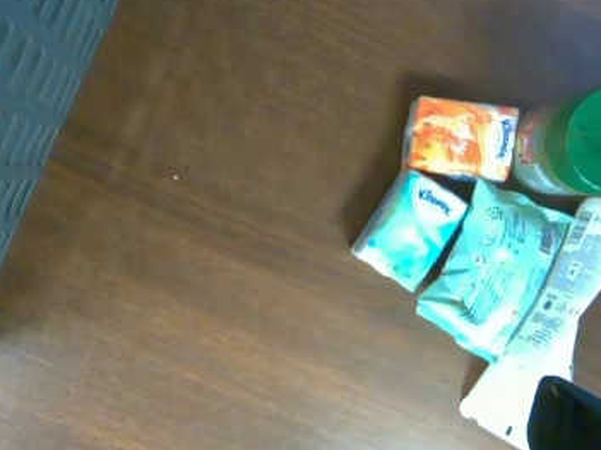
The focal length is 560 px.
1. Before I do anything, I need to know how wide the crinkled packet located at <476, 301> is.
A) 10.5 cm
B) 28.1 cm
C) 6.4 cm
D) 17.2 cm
C
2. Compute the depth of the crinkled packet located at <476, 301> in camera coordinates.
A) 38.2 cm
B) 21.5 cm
A
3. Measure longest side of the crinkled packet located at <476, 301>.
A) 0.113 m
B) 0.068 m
A
